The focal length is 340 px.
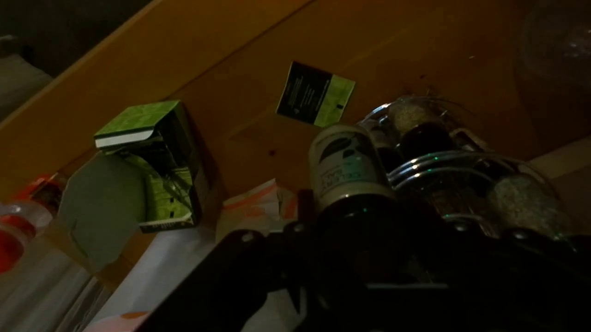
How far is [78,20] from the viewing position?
1.208 metres

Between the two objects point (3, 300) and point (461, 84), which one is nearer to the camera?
point (461, 84)

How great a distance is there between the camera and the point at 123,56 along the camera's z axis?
0.387 metres

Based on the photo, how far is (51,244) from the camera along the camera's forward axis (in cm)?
53.8

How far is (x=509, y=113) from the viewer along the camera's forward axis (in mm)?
409

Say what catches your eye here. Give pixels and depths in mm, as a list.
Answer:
- spice bottle (348, 166): 174 mm

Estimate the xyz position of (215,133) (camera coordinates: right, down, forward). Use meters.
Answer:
(-0.105, -0.045, 0.433)

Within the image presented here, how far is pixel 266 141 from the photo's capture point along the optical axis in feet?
1.435

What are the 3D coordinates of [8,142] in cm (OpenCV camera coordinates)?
(-37.9, -3.3, 44.5)

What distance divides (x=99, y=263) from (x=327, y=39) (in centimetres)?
32.9

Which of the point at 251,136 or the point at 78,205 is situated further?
the point at 251,136

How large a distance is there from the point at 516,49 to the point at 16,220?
59.7 cm

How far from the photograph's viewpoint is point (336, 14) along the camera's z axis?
35.9 centimetres

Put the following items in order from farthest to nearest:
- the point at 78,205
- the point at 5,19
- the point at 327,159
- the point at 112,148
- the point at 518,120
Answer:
the point at 5,19 → the point at 518,120 → the point at 112,148 → the point at 78,205 → the point at 327,159

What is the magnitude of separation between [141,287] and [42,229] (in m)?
0.149

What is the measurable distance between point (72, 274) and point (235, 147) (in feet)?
2.812

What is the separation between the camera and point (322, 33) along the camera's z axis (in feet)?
1.210

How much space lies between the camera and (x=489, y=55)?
0.375 m
